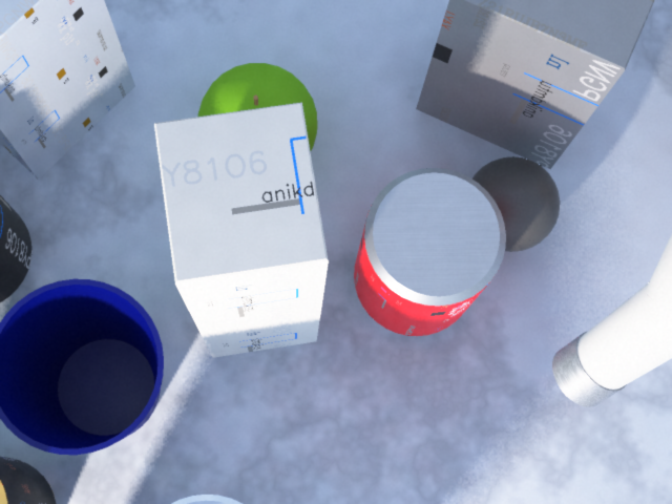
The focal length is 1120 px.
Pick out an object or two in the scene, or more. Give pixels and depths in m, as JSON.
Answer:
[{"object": "box", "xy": [245, 227], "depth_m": 0.460}, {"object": "can", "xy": [427, 250], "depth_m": 0.576}, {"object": "cup", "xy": [78, 366], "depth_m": 0.661}, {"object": "ball", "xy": [522, 200], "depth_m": 0.641}]

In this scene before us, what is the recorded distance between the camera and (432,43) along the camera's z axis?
72.1cm

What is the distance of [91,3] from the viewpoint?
1.902ft

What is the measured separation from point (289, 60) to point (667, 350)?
1.125 feet

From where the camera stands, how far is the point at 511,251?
665mm

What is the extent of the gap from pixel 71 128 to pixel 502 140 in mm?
263

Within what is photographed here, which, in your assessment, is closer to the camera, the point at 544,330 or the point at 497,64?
the point at 497,64

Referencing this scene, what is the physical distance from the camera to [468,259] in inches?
22.68

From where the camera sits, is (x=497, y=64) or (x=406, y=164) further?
(x=406, y=164)

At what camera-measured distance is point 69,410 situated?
0.655 m

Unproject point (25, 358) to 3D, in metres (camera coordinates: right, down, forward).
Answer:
(-0.168, 0.058, 0.605)

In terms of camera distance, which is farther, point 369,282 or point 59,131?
point 59,131

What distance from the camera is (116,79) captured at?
674 mm

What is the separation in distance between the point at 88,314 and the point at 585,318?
0.296 m

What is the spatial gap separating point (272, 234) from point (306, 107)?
0.677 feet

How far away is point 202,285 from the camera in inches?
18.29

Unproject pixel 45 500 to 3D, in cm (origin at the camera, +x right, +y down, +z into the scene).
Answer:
(-16.0, 13.7, 61.7)

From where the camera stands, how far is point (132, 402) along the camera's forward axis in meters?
0.658
